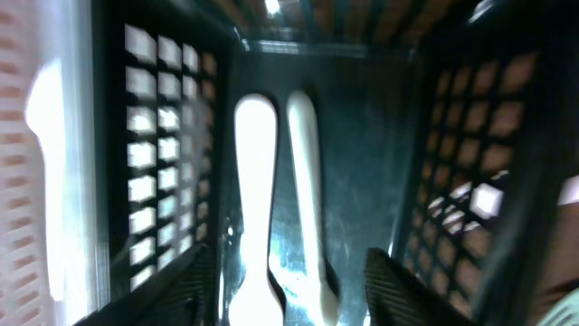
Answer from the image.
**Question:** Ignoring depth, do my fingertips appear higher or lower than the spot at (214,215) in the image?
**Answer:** lower

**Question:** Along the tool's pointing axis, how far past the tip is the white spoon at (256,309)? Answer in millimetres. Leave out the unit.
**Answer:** 55

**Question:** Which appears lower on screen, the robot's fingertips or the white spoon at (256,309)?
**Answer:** the white spoon at (256,309)

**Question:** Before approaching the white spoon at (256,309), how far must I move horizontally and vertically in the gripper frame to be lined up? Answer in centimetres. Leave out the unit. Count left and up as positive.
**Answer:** (+1.9, -8.7)

